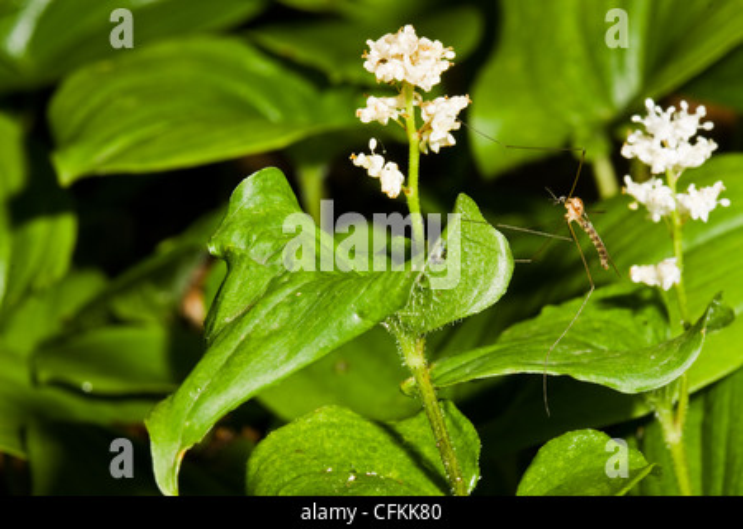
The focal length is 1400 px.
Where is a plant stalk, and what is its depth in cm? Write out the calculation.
Location: (413, 167)
Edges: (406, 83), (418, 248)
Apparent size = √((418 - 406)² + (248 - 83)²) = 165 px
Real size ≈ 2.5 cm
Depth = focal length × real size / apparent size = 1400 × 2.5 / 165 = 21.2 cm
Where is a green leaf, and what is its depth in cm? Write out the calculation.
Location: (266, 318)
Edges: (157, 480), (322, 235)
Apparent size = √((322 - 157)² + (480 - 235)²) = 295 px
Real size ≈ 4.3 cm
Depth = focal length × real size / apparent size = 1400 × 4.3 / 295 = 20.4 cm
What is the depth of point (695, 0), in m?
0.337
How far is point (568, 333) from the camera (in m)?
0.235
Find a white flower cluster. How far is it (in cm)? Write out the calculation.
Location: (671, 162)
Edges: (664, 290), (672, 106)
Apparent size = √((672 - 664)² + (290 - 106)²) = 184 px
Real size ≈ 3.1 cm
Depth = focal length × real size / apparent size = 1400 × 3.1 / 184 = 23.6 cm
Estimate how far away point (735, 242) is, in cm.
26.6
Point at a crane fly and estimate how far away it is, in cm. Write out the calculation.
Location: (585, 225)
Edges: (548, 414), (558, 149)
Apparent size = √((558 - 548)² + (414 - 149)²) = 265 px
Real size ≈ 4.8 cm
Depth = focal length × real size / apparent size = 1400 × 4.8 / 265 = 25.4 cm
